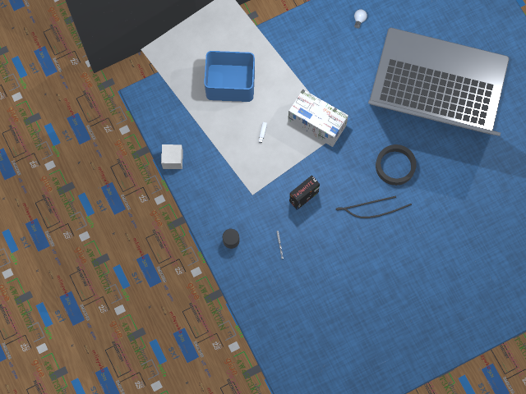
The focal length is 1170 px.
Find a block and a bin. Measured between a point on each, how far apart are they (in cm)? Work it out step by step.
Block: at (172, 157), depth ≈ 280.6 cm
Bin: at (229, 75), depth ≈ 290.9 cm
Difference in the image plane ≈ 24.6 cm
Depth difference = 290.9 − 280.6 = 10.3 cm
Straight-line distance = √(difference in the image plane² + depth difference²) = √(24.6² + 10.3²) = 26.7 cm
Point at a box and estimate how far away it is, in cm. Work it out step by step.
Position in the image: (317, 117)
Edge pixels: (293, 103), (341, 131)
Size in the image = √((341 − 293)² + (131 − 103)²) = 56 px
Real size ≈ 13.5 cm
Distance = focal length × real size ÷ size in the image = 1170 × 13.5 ÷ 56 = 282.1 cm
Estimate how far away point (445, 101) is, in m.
2.88
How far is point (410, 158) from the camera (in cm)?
283.0
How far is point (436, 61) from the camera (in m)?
2.91
